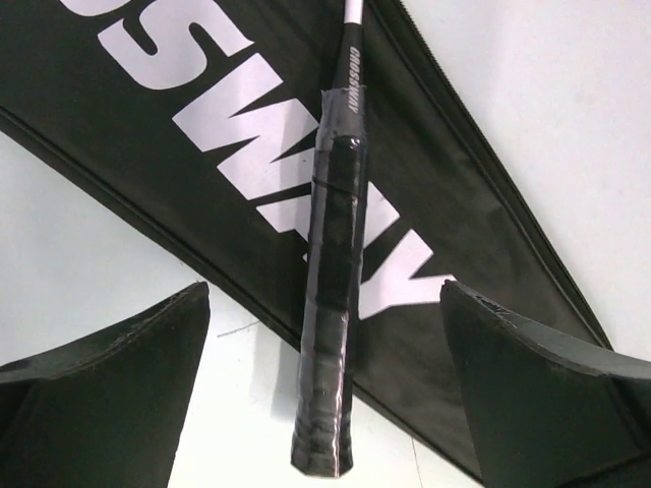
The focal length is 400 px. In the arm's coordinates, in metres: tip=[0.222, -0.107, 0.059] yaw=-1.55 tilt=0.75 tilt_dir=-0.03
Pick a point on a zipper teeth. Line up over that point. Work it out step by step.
Zipper teeth: pixel (534, 236)
Spot straight below the gripper: (321, 276)
Offset right in the image: about 0.108 m
Offset up in the image: about 0.014 m
Image right, in the arm's axes = (cos(yaw), sin(yaw)) = (cos(-1.55), sin(-1.55)) = (0.021, -1.000)
Image up, in the arm's axes = (-sin(yaw), cos(yaw)) = (1.000, 0.021)
Move = offset right * image right + offset up * image up = 0.108 * (0.021, -1.000) + 0.014 * (1.000, 0.021) = (0.016, -0.108) m
New position = tip + move = (0.222, -0.107) + (0.016, -0.108) = (0.238, -0.215) m
Length of the move = sqrt(0.016^2 + (-0.108)^2) = 0.109 m
Already lined up (within 0.02 m)? 0.109 >= 0.02, so no
